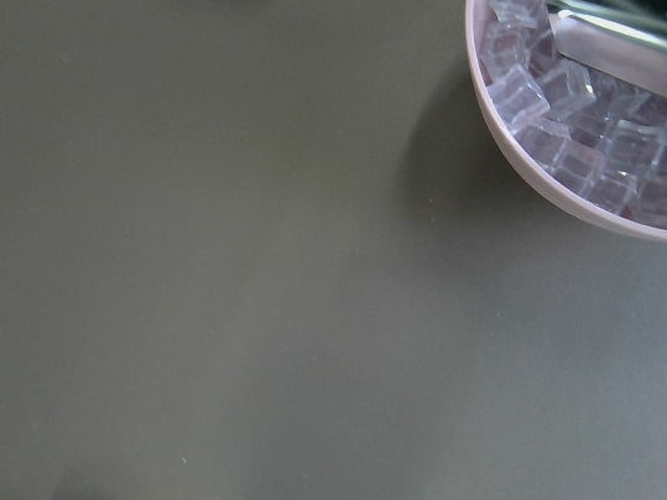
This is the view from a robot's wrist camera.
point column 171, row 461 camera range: 339 millimeters
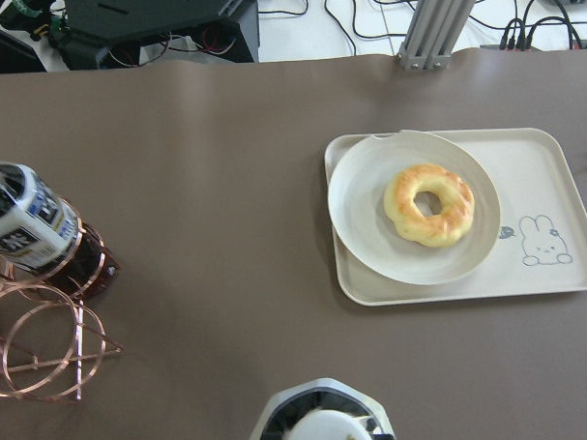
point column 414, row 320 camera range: 482 millimeters
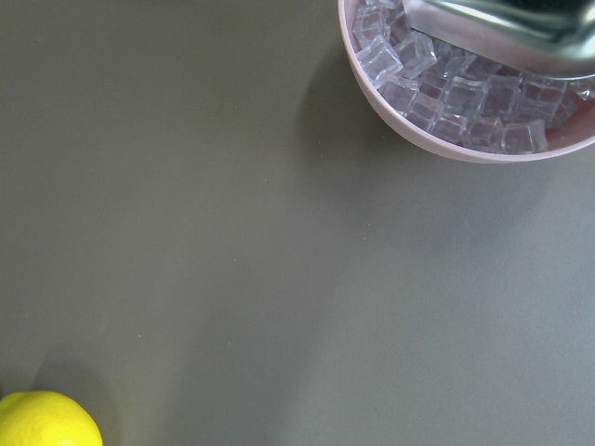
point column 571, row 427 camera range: 320 millimeters
